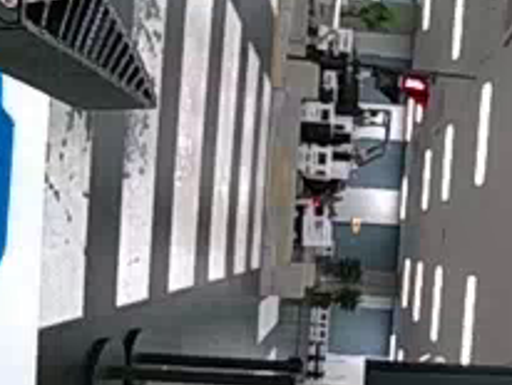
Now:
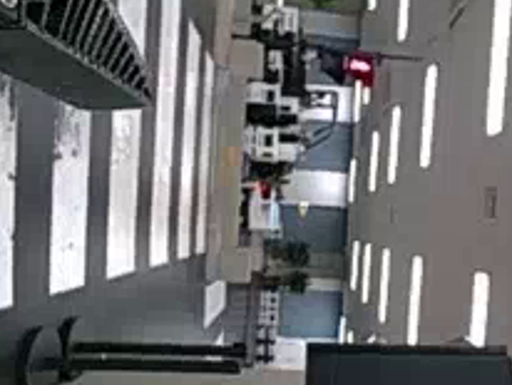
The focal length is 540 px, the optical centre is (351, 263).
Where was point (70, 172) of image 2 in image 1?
[138, 190]
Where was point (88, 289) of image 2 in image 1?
[151, 302]
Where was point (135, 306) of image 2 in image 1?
[193, 320]
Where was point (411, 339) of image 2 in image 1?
[464, 359]
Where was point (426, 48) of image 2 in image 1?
[480, 66]
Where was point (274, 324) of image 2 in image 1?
[324, 340]
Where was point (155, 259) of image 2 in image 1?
[213, 274]
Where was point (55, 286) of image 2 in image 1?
[122, 299]
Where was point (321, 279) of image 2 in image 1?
[372, 296]
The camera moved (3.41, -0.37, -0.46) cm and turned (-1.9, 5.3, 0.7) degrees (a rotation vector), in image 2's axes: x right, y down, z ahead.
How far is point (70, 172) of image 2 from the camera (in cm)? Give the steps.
Match in image 1: (138, 190)
Lens distortion: small
With the camera's turn undone = (138, 190) rotated by (1.9, -5.3, -0.7) degrees = (76, 171)
Parallax in x = 76 - 70 = 6 px, too small to triangulate
Depth: about 257.3 cm
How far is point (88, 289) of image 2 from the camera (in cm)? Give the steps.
Match in image 1: (151, 302)
Lens distortion: small
With the camera's turn undone = (151, 302) rotated by (1.9, -5.3, -0.7) degrees = (93, 288)
Parallax in x = 93 - 88 = 5 px, too small to triangulate
Depth: about 287.4 cm
